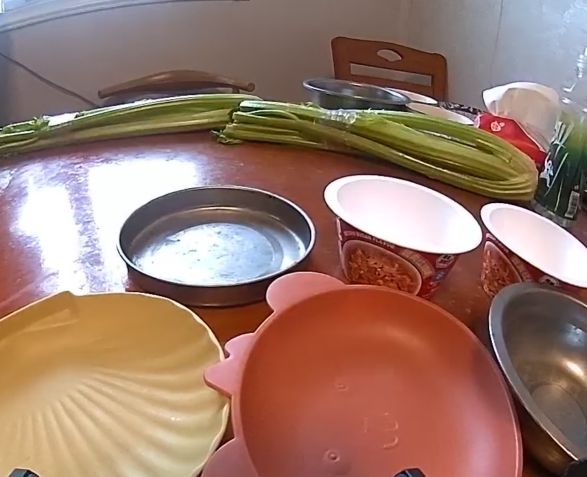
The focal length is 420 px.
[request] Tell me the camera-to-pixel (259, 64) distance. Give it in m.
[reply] I'd estimate 1.366m.
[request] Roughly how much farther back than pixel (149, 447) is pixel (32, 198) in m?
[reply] My estimate is 0.223m.
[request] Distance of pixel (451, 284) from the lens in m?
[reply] That's 0.301m.
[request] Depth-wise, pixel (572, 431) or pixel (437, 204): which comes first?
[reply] It's pixel (572, 431).
